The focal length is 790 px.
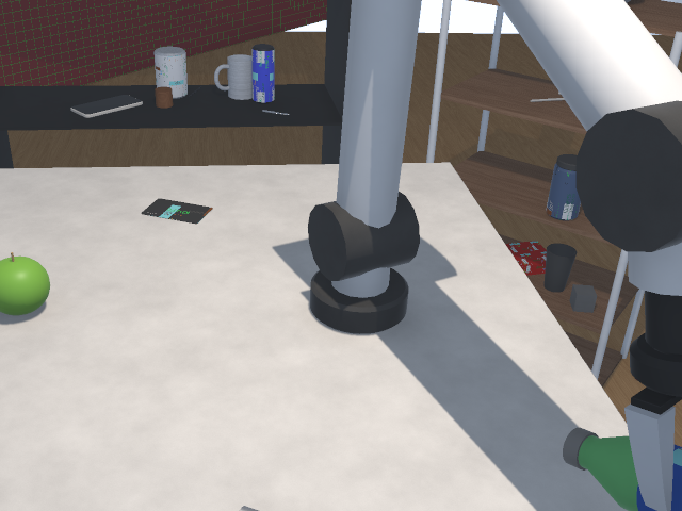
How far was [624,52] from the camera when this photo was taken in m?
0.486

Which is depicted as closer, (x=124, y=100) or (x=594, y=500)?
(x=594, y=500)

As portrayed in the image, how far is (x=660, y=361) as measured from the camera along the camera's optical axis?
504 mm

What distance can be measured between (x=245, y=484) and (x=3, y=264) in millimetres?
380

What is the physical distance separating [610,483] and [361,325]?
34.8cm

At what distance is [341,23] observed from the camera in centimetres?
180.7

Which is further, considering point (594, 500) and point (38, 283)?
point (38, 283)

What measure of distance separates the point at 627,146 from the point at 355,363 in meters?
0.432

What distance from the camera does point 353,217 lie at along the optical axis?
32.44 inches

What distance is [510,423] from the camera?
2.474ft

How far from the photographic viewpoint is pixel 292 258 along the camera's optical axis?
1.012 meters

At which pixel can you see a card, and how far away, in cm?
(177, 211), 111.2 cm

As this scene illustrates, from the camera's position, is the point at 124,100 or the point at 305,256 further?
the point at 124,100

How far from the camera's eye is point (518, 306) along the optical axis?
0.937 m

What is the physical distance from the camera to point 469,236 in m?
1.086

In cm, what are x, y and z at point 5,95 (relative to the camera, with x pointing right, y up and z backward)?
(-79.8, 38.2, -189.3)

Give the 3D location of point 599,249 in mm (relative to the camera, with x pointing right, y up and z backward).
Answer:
(888, 20, -2730)

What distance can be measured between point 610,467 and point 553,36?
30.5 centimetres
